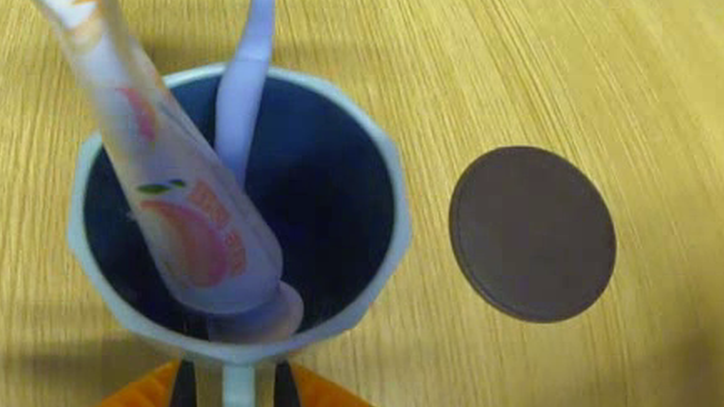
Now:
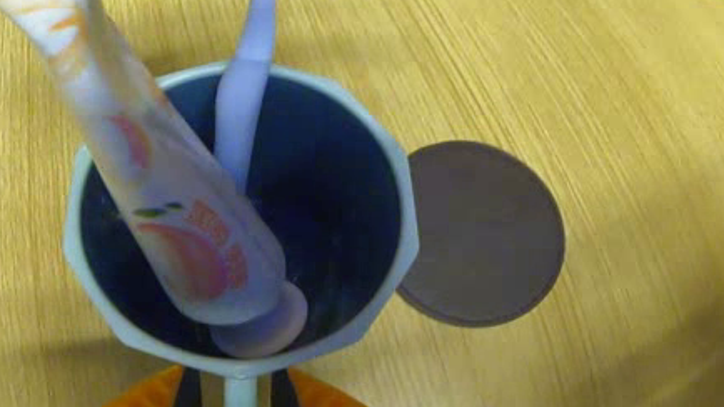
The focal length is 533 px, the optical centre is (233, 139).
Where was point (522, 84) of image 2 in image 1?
[576, 107]
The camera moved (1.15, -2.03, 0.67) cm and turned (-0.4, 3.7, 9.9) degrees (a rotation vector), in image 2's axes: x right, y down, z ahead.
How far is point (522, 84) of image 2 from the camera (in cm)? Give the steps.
Match in image 1: (576, 107)
Lens distortion: too large to triangulate
Depth: about 27.7 cm
